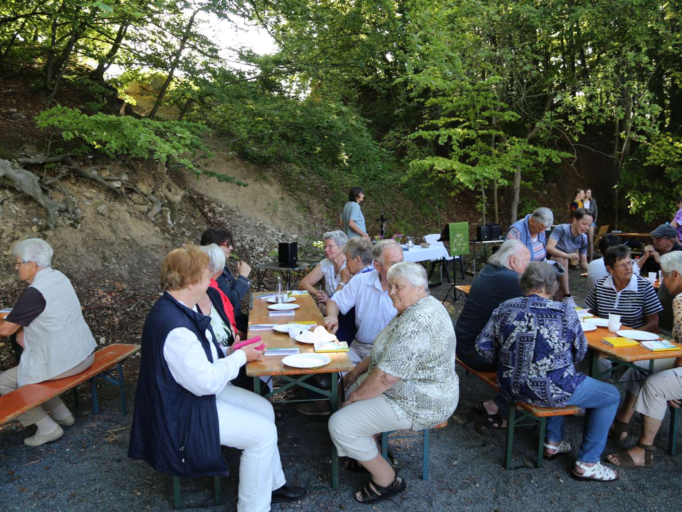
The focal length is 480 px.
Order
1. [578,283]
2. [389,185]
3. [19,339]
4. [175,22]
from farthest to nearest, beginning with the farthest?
[389,185] > [578,283] > [175,22] > [19,339]

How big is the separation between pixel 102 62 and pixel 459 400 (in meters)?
6.97

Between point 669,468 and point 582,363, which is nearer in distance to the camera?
point 669,468

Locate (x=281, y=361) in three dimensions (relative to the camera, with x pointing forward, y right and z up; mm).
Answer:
(2692, -336, -592)

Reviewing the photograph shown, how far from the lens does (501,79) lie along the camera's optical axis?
32.7ft

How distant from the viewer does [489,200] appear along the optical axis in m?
13.7

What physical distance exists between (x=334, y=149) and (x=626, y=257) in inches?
291

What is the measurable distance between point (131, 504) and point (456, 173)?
8676 mm

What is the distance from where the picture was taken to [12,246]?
6.06 m

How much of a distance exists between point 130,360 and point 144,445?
9.20 feet

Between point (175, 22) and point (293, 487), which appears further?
point (175, 22)

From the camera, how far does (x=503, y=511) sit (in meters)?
2.57

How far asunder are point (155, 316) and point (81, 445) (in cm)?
174

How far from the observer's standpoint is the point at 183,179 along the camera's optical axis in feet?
30.2

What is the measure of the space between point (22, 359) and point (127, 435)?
2.86ft

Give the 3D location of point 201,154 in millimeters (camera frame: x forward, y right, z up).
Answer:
(9579, -2798, 2044)

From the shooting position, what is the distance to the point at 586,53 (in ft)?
38.6

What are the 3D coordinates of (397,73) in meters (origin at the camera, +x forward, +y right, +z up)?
(11.88, 1.39, 4.53)

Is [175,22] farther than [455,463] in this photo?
Yes

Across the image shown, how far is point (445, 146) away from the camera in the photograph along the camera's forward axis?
534 inches

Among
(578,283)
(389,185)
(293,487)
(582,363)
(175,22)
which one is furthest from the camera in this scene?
(389,185)

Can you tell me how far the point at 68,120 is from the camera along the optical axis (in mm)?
5624

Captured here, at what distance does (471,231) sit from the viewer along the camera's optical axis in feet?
41.9
